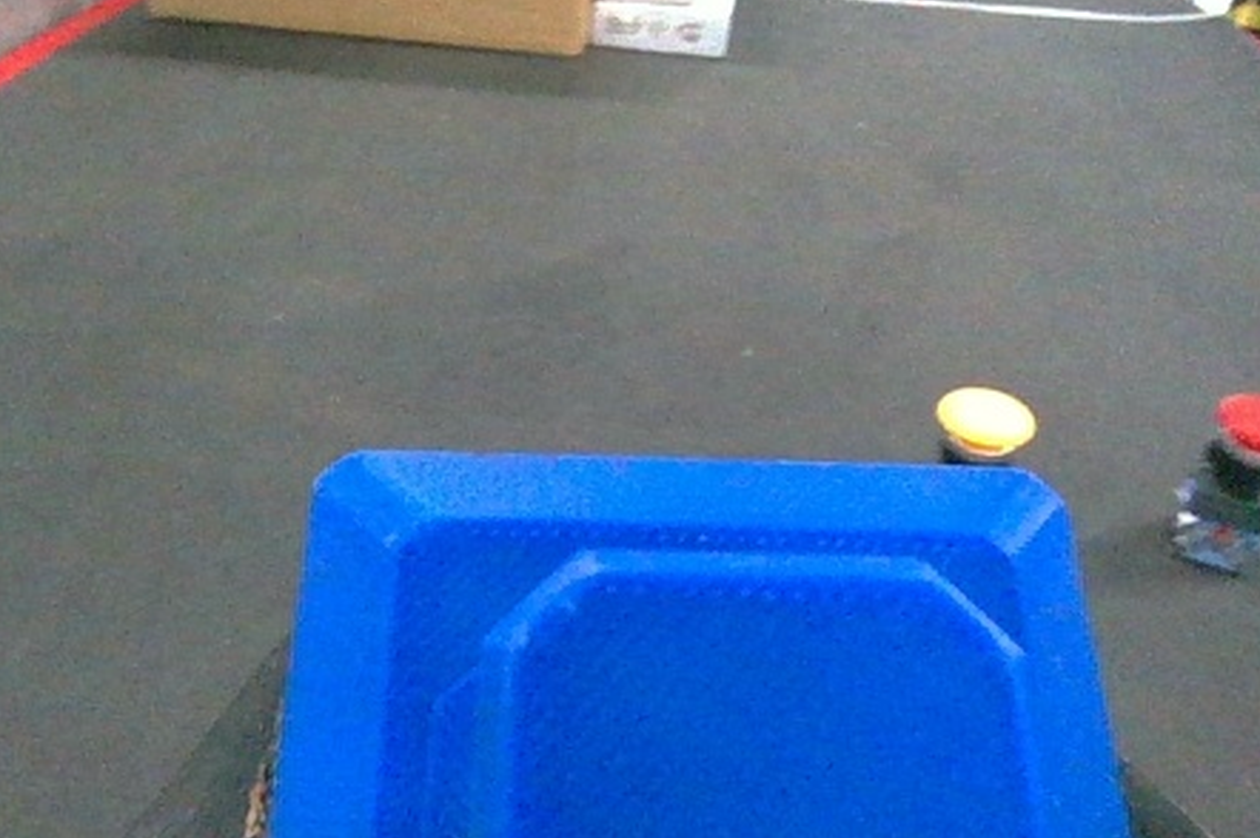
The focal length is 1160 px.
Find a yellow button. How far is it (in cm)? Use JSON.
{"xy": [990, 423], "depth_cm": 49.3}
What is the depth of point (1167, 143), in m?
1.042
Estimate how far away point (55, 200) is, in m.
0.834
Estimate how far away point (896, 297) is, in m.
0.765
